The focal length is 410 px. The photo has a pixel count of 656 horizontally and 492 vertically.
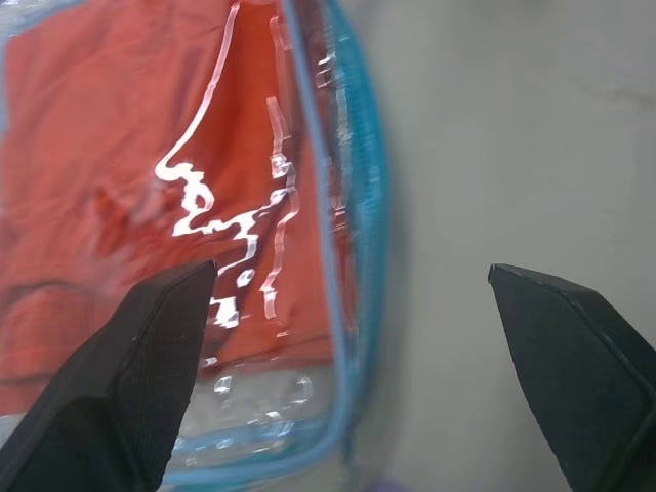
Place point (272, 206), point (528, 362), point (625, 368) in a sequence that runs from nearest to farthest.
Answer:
point (625, 368)
point (528, 362)
point (272, 206)

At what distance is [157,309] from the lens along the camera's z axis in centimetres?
6.9

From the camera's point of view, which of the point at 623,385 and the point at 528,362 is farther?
the point at 528,362

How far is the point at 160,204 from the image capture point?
17.7 centimetres

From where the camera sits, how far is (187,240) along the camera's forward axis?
170 mm

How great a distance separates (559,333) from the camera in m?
0.075

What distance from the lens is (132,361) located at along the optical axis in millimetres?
62

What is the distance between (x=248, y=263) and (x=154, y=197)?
0.058m

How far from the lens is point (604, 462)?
2.50 inches

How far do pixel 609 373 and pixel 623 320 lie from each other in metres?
0.011

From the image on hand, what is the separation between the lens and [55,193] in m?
0.199

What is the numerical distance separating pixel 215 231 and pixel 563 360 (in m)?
0.131

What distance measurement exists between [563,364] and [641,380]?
0.051ft

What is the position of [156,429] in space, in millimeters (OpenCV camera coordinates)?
(-29, 31, 67)

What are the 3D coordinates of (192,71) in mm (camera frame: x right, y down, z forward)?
(-62, -81, 184)

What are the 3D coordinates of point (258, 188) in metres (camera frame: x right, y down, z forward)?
(-0.028, -0.024, 0.164)

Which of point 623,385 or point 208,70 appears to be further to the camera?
point 208,70

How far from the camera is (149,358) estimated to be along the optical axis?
0.066 metres

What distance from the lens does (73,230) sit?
18.9cm

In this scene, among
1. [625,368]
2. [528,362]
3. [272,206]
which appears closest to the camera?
[625,368]

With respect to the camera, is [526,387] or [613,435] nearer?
[613,435]

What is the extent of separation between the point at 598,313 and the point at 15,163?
25.4 centimetres

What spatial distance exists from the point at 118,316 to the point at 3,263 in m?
0.172
